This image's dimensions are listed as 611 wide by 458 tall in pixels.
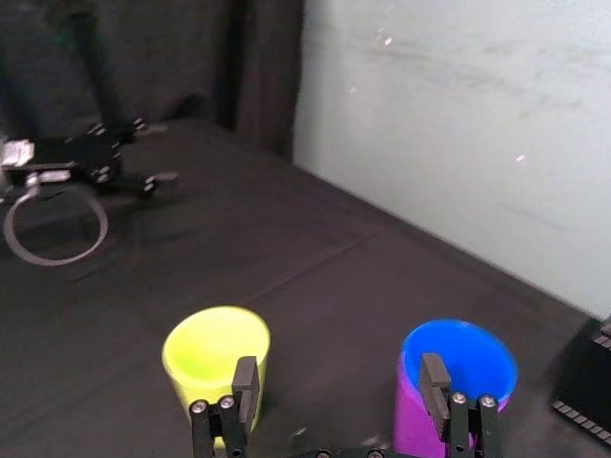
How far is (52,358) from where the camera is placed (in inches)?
13.29

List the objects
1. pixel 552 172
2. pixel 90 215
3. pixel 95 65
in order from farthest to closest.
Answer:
pixel 95 65
pixel 552 172
pixel 90 215

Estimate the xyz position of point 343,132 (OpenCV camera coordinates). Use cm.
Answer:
(9.1, -23.0, 95.9)

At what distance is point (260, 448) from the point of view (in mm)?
276

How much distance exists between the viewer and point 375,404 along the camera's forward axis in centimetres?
30.8

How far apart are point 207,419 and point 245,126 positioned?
0.897m

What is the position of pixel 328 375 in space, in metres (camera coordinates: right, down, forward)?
(0.019, 0.123, 0.331)

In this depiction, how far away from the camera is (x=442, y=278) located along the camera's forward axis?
445mm

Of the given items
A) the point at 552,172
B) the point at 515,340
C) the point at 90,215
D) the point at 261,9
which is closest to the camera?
the point at 515,340

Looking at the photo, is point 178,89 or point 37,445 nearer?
point 37,445

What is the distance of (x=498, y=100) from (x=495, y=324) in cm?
42.8

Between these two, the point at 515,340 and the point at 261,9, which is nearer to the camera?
the point at 515,340

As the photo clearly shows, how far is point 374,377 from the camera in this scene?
0.330 m

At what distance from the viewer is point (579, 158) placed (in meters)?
0.586

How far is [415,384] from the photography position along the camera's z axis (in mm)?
232

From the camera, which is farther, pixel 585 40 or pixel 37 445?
pixel 585 40

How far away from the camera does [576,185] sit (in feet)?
1.969

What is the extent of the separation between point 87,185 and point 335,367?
0.979ft

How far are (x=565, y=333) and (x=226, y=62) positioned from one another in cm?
79.5

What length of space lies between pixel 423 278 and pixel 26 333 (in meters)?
0.396

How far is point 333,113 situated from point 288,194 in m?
0.435

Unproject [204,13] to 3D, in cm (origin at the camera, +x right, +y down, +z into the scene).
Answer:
(-19.6, -42.1, 79.0)

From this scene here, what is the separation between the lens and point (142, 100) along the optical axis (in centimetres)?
84.2
